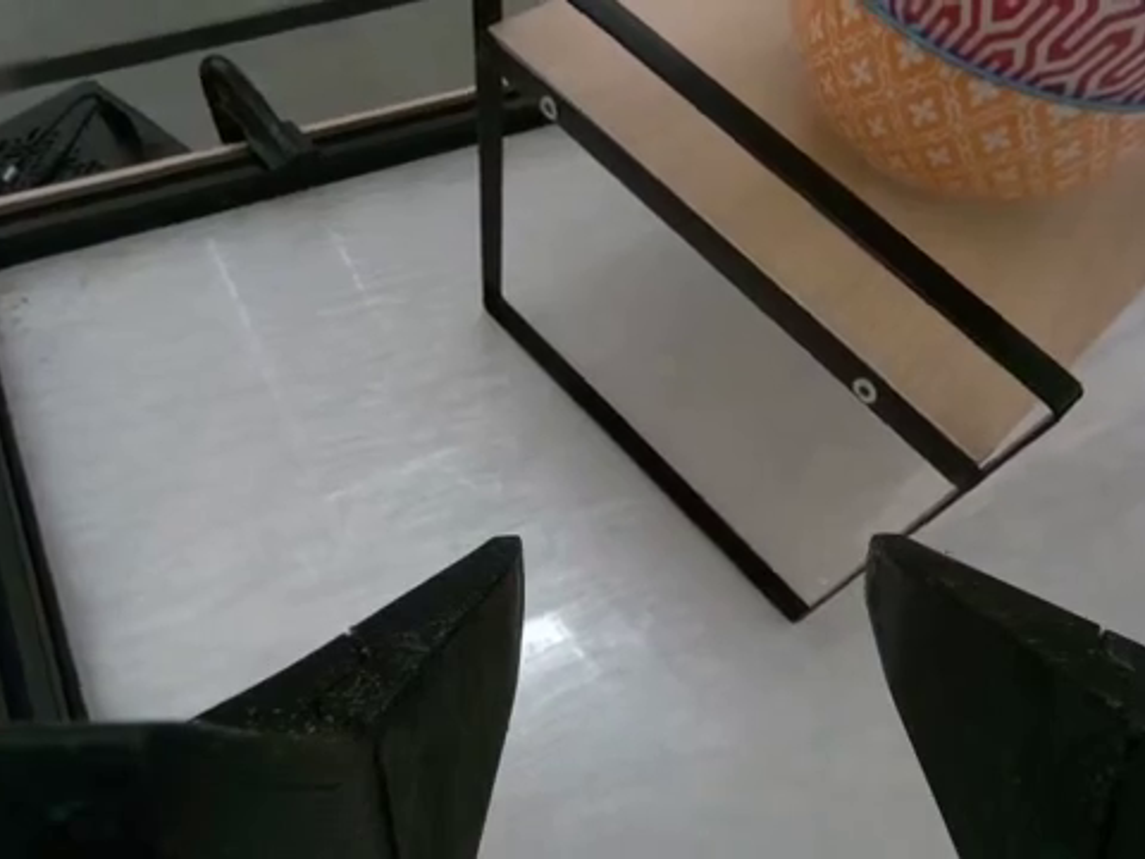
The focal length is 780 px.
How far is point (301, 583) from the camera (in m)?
0.298
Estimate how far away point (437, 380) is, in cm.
34.8
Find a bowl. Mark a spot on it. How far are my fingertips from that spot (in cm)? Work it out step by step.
Where the fingertips would meet: at (698, 573), depth ≈ 11.0 cm
Bowl: at (972, 139), depth ≈ 21.4 cm
Forward = object depth - fingertip depth = 21.4 - 11.0 = 10.4 cm
Right of the fingertips ≈ 8.6 cm
Down from the fingertips ≈ -10.2 cm
Straight-line distance = √(forward² + right² + down²) = √(10.4² + 8.6² + (-10.2)²) = 16.9 cm
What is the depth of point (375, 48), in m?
1.697
